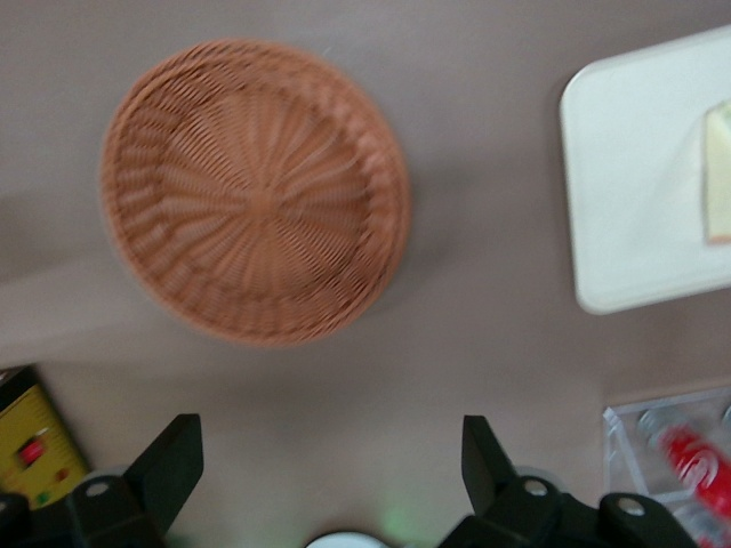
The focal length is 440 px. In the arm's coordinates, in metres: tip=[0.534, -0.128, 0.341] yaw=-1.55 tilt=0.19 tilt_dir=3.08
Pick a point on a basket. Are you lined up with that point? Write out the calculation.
Basket: pixel (257, 202)
Going straight down, the gripper lands at: (359, 224)
Gap right in the image ~ -0.106 m
Gap up in the image ~ 0.023 m
Image right, in the arm's axes = (cos(yaw), sin(yaw)) = (cos(-1.55), sin(-1.55)) = (0.021, -1.000)
Image up, in the arm's axes = (-sin(yaw), cos(yaw)) = (1.000, 0.021)
Move = gap right * image right + gap up * image up = -0.106 * (0.021, -1.000) + 0.023 * (1.000, 0.021) = (0.021, 0.106) m
New position = tip + move = (0.534, -0.128) + (0.021, 0.106) = (0.555, -0.022) m
Length of the move = sqrt(0.021**2 + 0.106**2) = 0.108 m
Lined up (within 0.02 m)? 0.108 >= 0.02, so no
